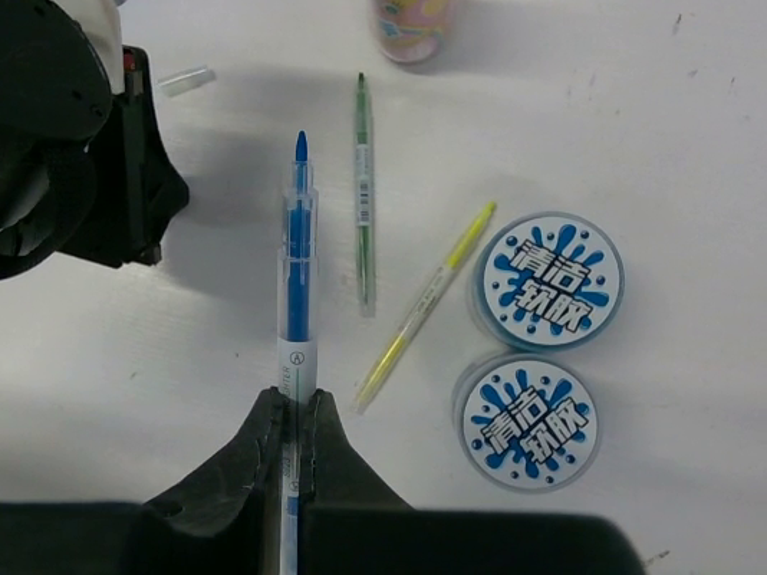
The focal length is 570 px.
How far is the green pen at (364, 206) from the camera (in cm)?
33.9
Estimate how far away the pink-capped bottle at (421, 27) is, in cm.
30.7
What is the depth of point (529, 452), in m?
0.25
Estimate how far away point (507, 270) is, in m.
0.26
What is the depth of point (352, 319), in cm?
33.8
